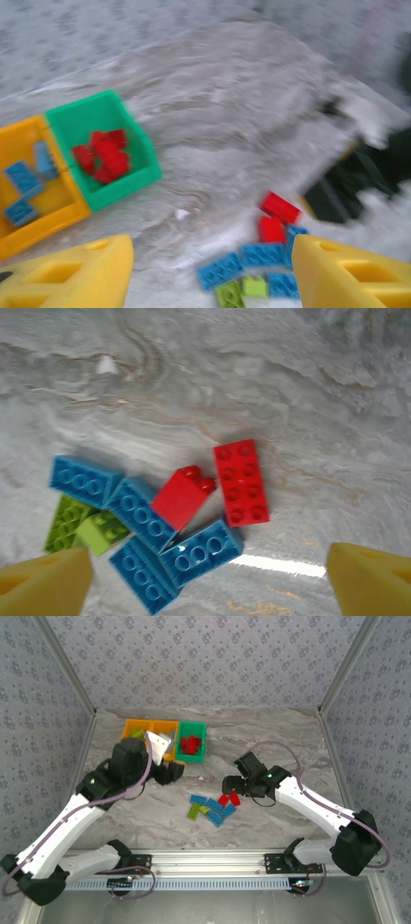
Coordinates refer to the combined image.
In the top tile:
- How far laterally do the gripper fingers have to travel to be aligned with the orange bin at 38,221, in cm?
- Left: 23.9 cm
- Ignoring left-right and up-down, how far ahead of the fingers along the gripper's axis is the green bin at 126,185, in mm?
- ~264 mm
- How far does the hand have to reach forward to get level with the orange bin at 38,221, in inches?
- ~7.9 in
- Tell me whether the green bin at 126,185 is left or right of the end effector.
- Left
